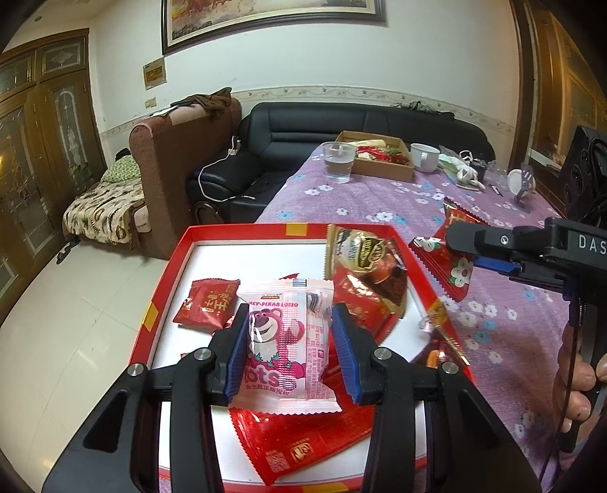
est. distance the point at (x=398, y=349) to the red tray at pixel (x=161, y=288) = 22.5 centimeters
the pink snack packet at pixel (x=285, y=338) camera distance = 9.9 centimeters
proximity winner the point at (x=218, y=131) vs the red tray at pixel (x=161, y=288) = the red tray at pixel (x=161, y=288)
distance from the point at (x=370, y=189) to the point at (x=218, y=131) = 129.4 centimeters
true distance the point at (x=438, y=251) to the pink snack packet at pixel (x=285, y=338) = 10.9 centimeters
